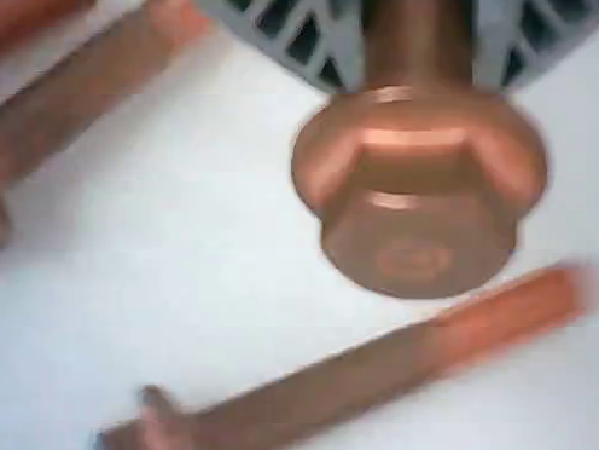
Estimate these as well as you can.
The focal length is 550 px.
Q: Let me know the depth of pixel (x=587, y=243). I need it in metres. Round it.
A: 0.19 m.
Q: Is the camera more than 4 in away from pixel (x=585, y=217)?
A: Yes.
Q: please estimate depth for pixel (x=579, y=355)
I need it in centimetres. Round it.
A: 20 cm.
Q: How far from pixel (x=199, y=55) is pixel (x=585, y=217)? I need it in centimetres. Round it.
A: 13 cm.
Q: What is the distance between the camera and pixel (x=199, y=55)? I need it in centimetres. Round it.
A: 17 cm.
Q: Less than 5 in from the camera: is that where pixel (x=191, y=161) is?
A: No.
